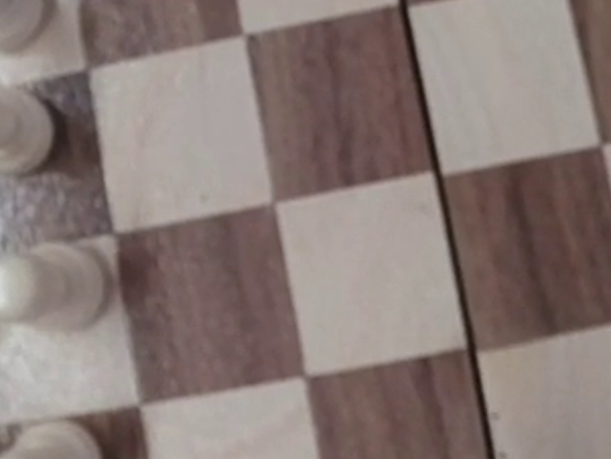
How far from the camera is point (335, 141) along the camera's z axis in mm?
181

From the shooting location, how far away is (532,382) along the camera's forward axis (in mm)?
176

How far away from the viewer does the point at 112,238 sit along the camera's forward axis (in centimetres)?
18.3

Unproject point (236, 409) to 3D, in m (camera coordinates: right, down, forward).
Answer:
(-0.012, 0.031, 0.180)

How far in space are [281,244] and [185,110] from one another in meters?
0.029

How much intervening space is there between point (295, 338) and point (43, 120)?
2.32 inches

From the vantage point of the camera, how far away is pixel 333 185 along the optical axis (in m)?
0.180

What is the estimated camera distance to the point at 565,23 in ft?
0.585

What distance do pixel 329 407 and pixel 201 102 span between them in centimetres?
5.8

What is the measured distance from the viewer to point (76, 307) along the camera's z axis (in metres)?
0.176

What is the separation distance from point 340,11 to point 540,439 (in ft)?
0.271

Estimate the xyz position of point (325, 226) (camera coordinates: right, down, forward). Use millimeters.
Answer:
(4, -1, 180)

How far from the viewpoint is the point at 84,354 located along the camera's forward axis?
18.3cm

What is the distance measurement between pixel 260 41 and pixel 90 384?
0.069m

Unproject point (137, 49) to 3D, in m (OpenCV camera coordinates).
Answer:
(-0.031, -0.033, 0.185)

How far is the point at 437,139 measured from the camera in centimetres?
17.9

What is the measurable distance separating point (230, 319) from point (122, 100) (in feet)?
0.144

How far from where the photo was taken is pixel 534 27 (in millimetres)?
179
